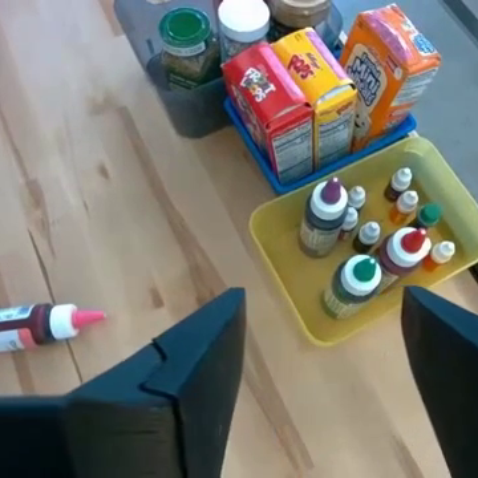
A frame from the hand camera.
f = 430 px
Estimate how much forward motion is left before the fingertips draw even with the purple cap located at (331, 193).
217 millimeters
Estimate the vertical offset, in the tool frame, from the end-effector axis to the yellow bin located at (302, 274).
down: 120 millimeters
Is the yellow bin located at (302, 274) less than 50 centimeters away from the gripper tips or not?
yes
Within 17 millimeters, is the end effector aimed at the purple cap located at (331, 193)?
no
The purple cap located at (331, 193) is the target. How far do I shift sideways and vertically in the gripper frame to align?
right: 19 millimeters / down: 26 millimeters
